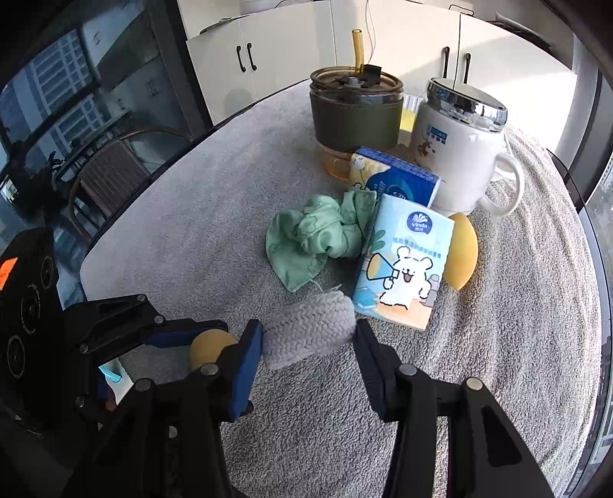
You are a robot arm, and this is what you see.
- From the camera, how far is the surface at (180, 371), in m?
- About 0.149 m from the camera.
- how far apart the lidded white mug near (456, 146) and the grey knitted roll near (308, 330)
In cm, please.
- I get 17.0 cm.
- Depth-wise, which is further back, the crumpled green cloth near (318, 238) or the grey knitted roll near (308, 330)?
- The crumpled green cloth is further away.
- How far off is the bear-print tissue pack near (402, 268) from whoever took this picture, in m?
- Roughly 0.130 m.
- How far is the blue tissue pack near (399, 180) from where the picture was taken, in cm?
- The camera is 16.2 cm from the blue tissue pack near (399, 180).
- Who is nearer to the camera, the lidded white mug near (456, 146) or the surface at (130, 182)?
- The closer one is the lidded white mug near (456, 146).
